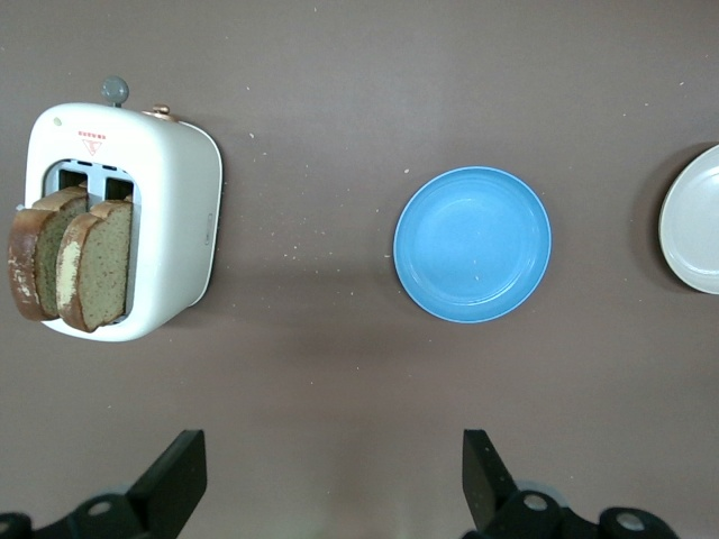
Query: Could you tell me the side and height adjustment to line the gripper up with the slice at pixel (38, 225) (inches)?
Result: Left 9.6 inches and up 3.4 inches
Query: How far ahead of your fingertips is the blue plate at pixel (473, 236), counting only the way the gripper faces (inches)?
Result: 15.9 inches
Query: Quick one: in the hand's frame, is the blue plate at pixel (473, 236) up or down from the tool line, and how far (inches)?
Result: Up 3.0 inches
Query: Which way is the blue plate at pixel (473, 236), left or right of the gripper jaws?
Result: Right
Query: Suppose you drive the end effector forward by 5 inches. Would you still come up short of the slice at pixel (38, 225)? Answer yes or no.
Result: Yes
